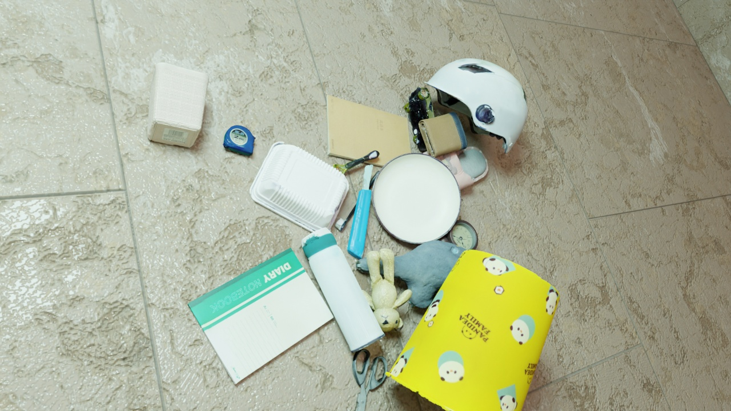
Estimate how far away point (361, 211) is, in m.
1.040
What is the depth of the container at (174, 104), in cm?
91.2
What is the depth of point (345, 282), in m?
0.907
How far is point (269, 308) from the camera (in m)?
0.880
